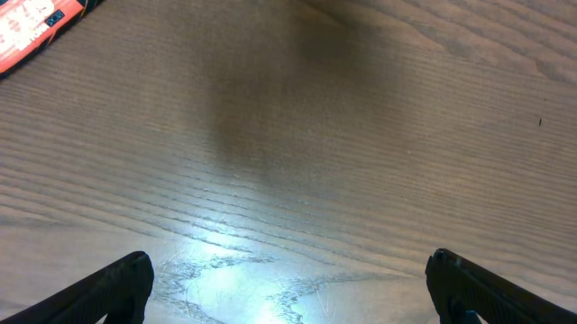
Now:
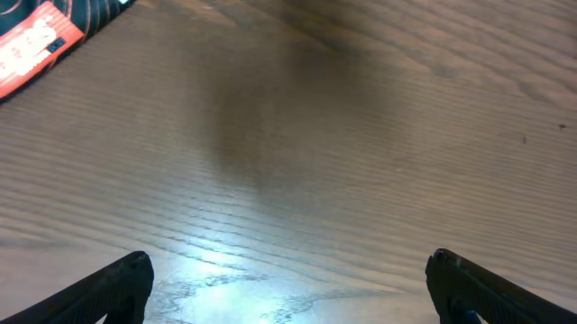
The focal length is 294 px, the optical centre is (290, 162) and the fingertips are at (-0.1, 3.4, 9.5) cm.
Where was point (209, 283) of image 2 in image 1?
[214, 265]
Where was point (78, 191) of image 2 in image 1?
[82, 170]
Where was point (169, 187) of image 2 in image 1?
[173, 168]
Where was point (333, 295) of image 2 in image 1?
[340, 278]
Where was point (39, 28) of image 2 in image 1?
[36, 0]
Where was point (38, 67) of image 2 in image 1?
[36, 42]
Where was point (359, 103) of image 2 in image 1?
[369, 83]
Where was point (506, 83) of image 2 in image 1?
[523, 62]
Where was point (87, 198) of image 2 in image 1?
[91, 178]
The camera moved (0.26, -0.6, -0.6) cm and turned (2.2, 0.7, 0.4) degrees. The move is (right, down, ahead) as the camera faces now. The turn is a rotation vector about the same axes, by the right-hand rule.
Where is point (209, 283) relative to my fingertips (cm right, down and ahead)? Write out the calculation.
In image 1: (214, 265)
Lens distortion: small
Corrected for the turn = (214, 265) rotated by (-2.2, -0.7, -0.4) degrees = (210, 279)
Disparity in y = 279 - 283 = -4 px, too small to triangulate
Depth ≈ 22.0 cm
Right of the camera ≈ -6.1 cm
Down from the camera ≈ 9.2 cm
From the fingertips = (right, down, depth) - fingertips = (-6.1, 9.2, 22.0) - (-0.1, 3.4, 9.5) = (-6.0, 5.8, 12.5) cm
Would the fingertips close on that exact spot? no
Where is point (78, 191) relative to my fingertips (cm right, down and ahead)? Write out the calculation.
In image 1: (82, 170)
Lens distortion: small
Corrected for the turn = (82, 170) rotated by (-2.2, -0.7, -0.4) degrees = (76, 183)
Disparity in y = 183 - 191 = -8 px, too small to triangulate
Depth ≈ 20.8 cm
Right of the camera ≈ -15.2 cm
Down from the camera ≈ 2.0 cm
From the fingertips = (right, down, depth) - fingertips = (-15.2, 2.0, 20.8) - (-0.1, 3.4, 9.5) = (-15.1, -1.4, 11.3) cm
Would the fingertips close on that exact spot? no
